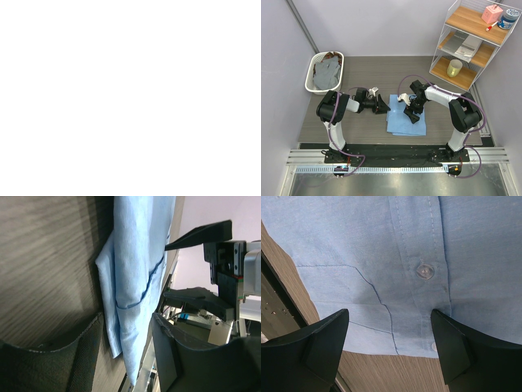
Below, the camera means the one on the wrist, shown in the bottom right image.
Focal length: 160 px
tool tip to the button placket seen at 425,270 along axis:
15 mm
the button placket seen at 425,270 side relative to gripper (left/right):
right
